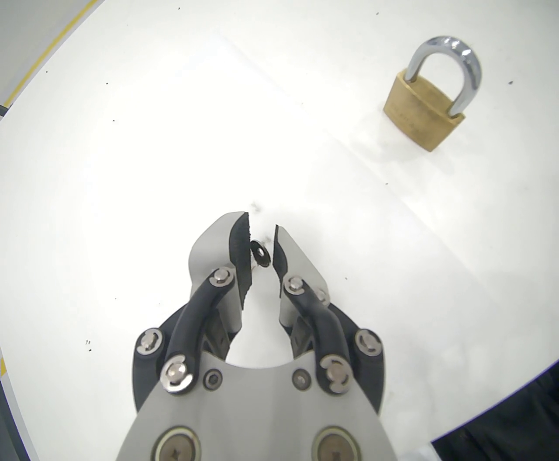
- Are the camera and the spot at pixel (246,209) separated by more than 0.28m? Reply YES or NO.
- NO
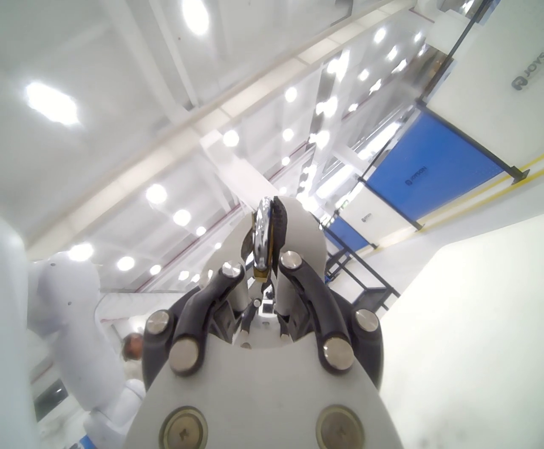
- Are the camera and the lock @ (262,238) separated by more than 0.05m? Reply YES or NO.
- YES
